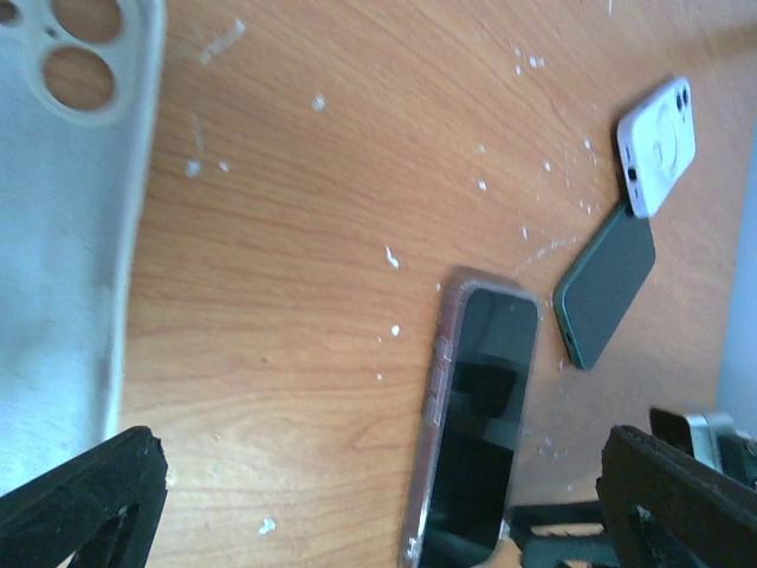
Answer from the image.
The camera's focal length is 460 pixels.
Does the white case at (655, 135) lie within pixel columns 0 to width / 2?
no
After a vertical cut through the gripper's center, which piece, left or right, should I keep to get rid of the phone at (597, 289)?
left
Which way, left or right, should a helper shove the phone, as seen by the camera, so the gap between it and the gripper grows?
right
